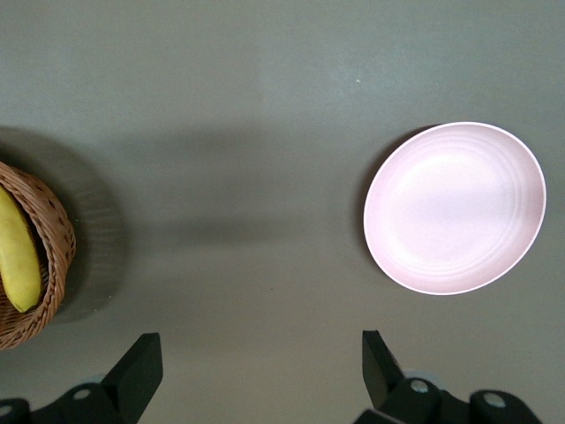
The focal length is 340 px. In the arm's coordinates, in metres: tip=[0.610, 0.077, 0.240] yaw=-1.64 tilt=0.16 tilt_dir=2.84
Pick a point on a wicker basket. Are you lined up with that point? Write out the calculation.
Wicker basket: at (46, 212)
Spot straight below the gripper: (280, 208)
Offset right in the image ≈ -0.230 m
Offset up in the image ≈ 0.013 m
Image right, in the arm's axes = (cos(yaw), sin(yaw)) = (cos(-1.64), sin(-1.64)) = (-0.069, -0.998)
Image up, in the arm's axes = (-sin(yaw), cos(yaw)) = (0.998, -0.069)
Move = offset right × image right + offset up × image up = -0.230 × (-0.069, -0.998) + 0.013 × (0.998, -0.069) = (0.029, 0.229) m
New position = tip + move = (0.610, 0.077) + (0.029, 0.229) = (0.639, 0.306) m
Distance to move = √(0.029² + 0.229²) = 0.231 m
Lined up (within 0.02 m)? 0.231 ≥ 0.02, so no
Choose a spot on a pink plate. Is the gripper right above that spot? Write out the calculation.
Pink plate: at (455, 203)
Spot straight below the gripper: (280, 208)
Offset right in the image ≈ 0.201 m
Offset up in the image ≈ 0.006 m
Image right, in the arm's axes = (cos(yaw), sin(yaw)) = (cos(-1.64), sin(-1.64)) = (-0.069, -0.998)
Image up, in the arm's axes = (-sin(yaw), cos(yaw)) = (0.998, -0.069)
Move = offset right × image right + offset up × image up = 0.201 × (-0.069, -0.998) + 0.006 × (0.998, -0.069) = (-0.008, -0.201) m
New position = tip + move = (0.610, 0.077) + (-0.008, -0.201) = (0.602, -0.124) m
Distance to move = √((-0.008)² + (-0.201)²) = 0.201 m
Lined up (within 0.02 m)? 0.201 ≥ 0.02, so no
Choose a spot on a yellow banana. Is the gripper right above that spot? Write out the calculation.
Yellow banana: at (20, 273)
Spot straight below the gripper: (280, 208)
Offset right in the image ≈ -0.276 m
Offset up in the image ≈ -0.056 m
Image right, in the arm's axes = (cos(yaw), sin(yaw)) = (cos(-1.64), sin(-1.64)) = (-0.069, -0.998)
Image up, in the arm's axes = (-sin(yaw), cos(yaw)) = (0.998, -0.069)
Move = offset right × image right + offset up × image up = -0.276 × (-0.069, -0.998) + (-0.056) × (0.998, -0.069) = (-0.037, 0.279) m
New position = tip + move = (0.610, 0.077) + (-0.037, 0.279) = (0.573, 0.356) m
Distance to move = √((-0.037)² + 0.279²) = 0.281 m
Lined up (within 0.02 m)? 0.281 ≥ 0.02, so no
